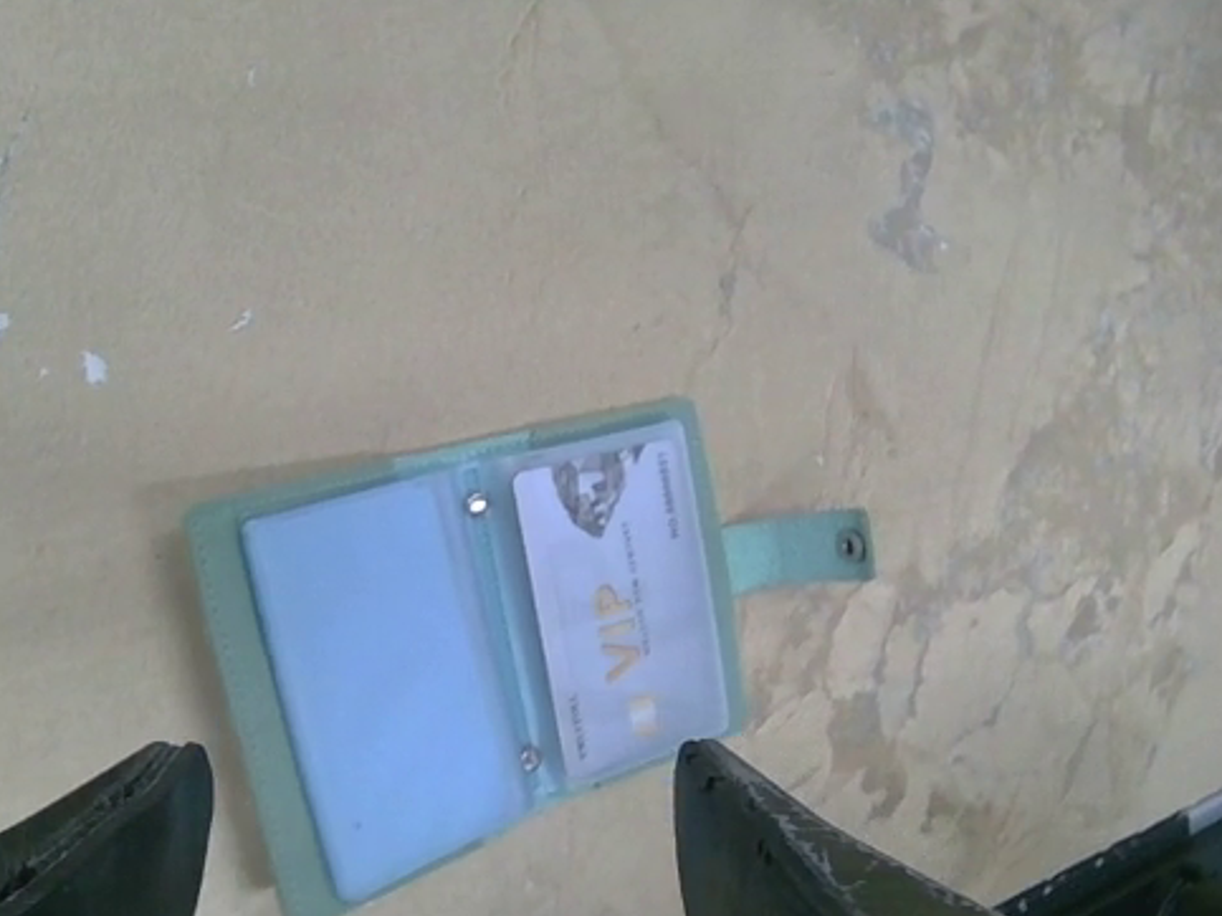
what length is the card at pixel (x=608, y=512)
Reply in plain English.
The estimate for the length of the card at pixel (x=608, y=512) is 9 cm.
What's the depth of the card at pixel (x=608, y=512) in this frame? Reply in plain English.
From the viewpoint of this photo, the card at pixel (x=608, y=512) is 30 cm away.
